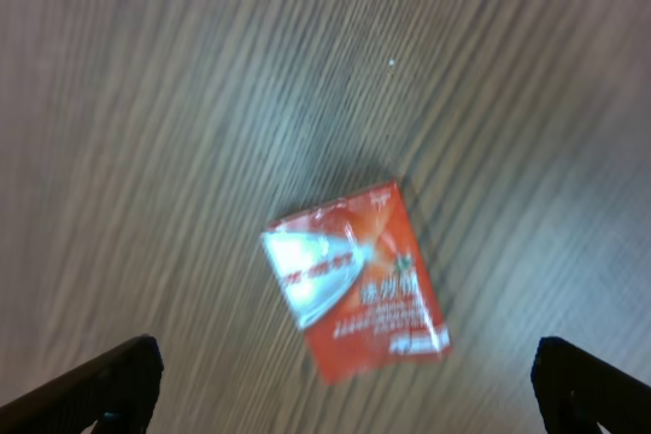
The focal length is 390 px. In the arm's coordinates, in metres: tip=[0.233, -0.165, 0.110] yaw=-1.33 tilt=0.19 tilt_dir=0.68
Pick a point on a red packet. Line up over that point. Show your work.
Red packet: pixel (342, 251)
Where the gripper would land: (358, 241)
Gap right in the picture: about -0.007 m
Gap up in the picture: about -0.004 m
Picture right, in the arm's axes = (cos(yaw), sin(yaw)) = (cos(-1.33), sin(-1.33)) = (0.238, -0.971)
Picture up, in the arm's axes = (-sin(yaw), cos(yaw)) = (0.971, 0.238)
Move = gap right * picture right + gap up * picture up = -0.007 * (0.238, -0.971) + (-0.004) * (0.971, 0.238) = (-0.006, 0.006) m
Goal = tip + move = (0.233, -0.165) + (-0.006, 0.006) = (0.227, -0.159) m
Length of the move = sqrt((-0.006)^2 + 0.006^2) = 0.008 m
Lined up already (within 0.02 m)? 0.008 < 0.02, so yes
